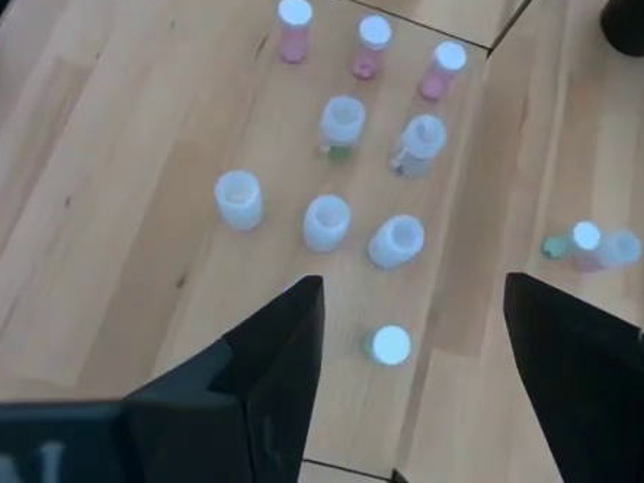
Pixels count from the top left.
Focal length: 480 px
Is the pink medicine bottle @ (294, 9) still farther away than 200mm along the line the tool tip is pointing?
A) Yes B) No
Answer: A
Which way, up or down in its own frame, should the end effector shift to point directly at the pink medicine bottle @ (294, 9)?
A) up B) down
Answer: A
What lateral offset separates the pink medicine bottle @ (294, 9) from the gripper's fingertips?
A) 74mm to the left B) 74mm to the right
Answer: A
